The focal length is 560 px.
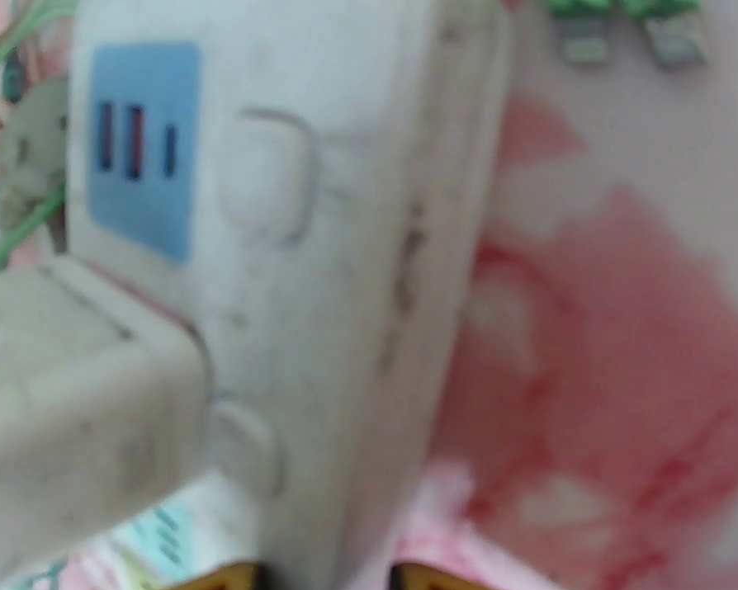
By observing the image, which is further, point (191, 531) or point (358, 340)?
point (191, 531)

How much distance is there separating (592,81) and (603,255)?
2.5 cm

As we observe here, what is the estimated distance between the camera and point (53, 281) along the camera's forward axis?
3.55 inches

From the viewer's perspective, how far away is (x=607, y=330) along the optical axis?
7.5 cm

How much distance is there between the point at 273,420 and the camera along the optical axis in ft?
0.246

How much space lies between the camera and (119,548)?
131 millimetres

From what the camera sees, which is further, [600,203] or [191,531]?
[191,531]

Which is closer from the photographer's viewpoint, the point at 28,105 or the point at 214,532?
the point at 214,532

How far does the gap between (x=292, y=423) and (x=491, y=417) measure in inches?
1.41

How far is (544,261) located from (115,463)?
6.9 centimetres

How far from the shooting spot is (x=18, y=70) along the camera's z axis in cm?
17.0

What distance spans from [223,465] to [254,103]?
0.056m

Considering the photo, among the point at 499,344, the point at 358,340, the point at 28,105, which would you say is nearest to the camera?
the point at 358,340

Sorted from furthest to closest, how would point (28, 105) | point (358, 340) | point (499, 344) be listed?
1. point (28, 105)
2. point (499, 344)
3. point (358, 340)

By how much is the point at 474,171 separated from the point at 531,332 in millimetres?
29

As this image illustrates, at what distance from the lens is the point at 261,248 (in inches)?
2.69

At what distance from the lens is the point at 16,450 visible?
0.184 feet

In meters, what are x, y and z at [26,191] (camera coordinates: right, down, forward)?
(-0.090, -0.029, 0.124)

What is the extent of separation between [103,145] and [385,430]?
0.067 meters

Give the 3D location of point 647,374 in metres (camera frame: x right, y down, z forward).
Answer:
(0.041, 0.011, 0.073)

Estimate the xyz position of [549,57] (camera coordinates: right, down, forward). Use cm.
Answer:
(2.6, -3.4, 7.0)

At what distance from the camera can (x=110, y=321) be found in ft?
0.264

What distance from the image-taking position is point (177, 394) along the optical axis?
3.02 inches
